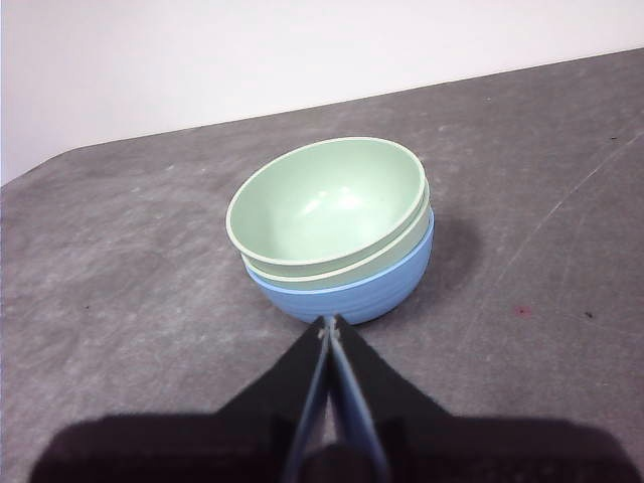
Looking through the camera, pixel x=280, y=129 is about 0.737 metres away.
The distance between the lens and pixel x=201, y=420 is 0.057 metres.
Pixel x=229, y=232 sits 0.288 metres from the camera.
